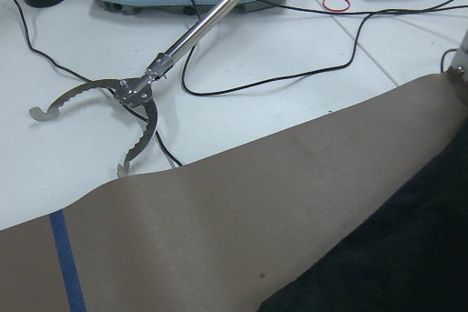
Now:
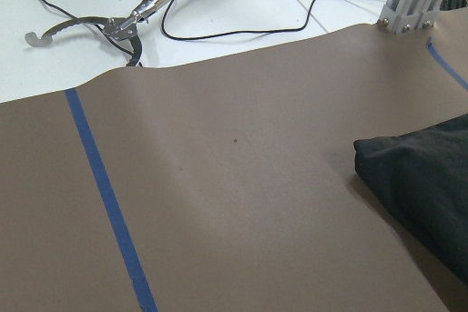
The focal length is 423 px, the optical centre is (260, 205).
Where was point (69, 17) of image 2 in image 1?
[80, 80]
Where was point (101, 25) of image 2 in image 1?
[113, 89]
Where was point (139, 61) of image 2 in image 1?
[155, 131]
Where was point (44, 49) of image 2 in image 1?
[51, 123]
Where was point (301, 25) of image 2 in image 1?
[347, 61]
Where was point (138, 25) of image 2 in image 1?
[154, 83]
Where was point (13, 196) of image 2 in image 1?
out of view
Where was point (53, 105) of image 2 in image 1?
[33, 238]
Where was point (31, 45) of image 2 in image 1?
[37, 120]
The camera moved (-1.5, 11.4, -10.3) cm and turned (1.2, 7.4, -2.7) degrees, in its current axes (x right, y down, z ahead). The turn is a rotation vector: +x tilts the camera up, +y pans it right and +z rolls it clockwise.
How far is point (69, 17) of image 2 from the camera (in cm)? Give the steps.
Same point in image 1: (80, 80)
Lens distortion: small
Corrected for the turn = (80, 80) rotated by (-1.2, -7.4, 2.7) degrees = (19, 72)
Parallax in y = 72 − 17 = 55 px
Pixels from centre = 72 − 205 = -133 px
Depth = (focal length × move down − pixels from centre × move ahead) / parallax = (423 × 11.4 − (-133) × (-10.3)) / 55 = (4822.2 − 1369.9) / 55 = 3452.3 / 55 = 62.8 cm
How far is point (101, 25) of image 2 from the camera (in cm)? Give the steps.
Same point in image 1: (113, 89)
Lens distortion: small
Corrected for the turn = (113, 89) rotated by (-1.2, -7.4, 2.7) degrees = (55, 84)
Parallax in y = 84 − 25 = 59 px
Pixels from centre = 84 − 205 = -121 px
Depth = (focal length × move down − pixels from centre × move ahead) / parallax = (423 × 11.4 − (-121) × (-10.3)) / 59 = (4822.2 − 1246.3) / 59 = 3575.9 / 59 = 60.6 cm
